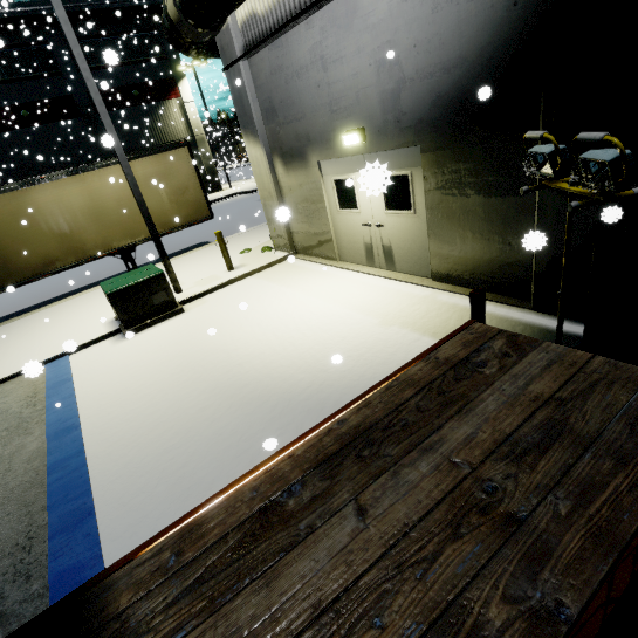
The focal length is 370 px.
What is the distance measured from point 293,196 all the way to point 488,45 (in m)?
5.93

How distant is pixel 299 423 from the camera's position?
4.76 metres

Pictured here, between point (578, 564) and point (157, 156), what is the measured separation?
14940mm

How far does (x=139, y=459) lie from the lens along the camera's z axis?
476 cm

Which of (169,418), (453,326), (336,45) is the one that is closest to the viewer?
(169,418)

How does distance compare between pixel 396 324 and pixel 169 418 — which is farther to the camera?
pixel 396 324

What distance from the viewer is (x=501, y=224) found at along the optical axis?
235 inches

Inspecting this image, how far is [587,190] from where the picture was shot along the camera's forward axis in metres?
2.96

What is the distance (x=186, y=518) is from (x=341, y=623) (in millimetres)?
660

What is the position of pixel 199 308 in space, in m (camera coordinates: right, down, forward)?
(-3.01, -0.26, 9.28)

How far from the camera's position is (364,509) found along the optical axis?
123 cm

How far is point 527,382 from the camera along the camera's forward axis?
1607mm

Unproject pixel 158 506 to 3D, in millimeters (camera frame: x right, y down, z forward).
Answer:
(-1786, 2083, 4018)

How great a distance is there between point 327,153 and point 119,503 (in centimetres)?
761

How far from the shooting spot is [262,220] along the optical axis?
60.5ft

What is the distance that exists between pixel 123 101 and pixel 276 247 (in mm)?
26903

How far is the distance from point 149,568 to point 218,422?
406 cm

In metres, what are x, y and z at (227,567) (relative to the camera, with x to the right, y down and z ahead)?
(-0.29, 0.78, 1.15)

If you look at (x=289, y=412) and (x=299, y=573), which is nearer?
(x=299, y=573)

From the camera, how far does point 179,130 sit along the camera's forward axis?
1266 inches

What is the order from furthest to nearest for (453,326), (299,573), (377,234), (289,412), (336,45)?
1. (377,234)
2. (336,45)
3. (453,326)
4. (289,412)
5. (299,573)

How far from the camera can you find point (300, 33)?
7.56m

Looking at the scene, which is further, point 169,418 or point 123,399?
point 123,399
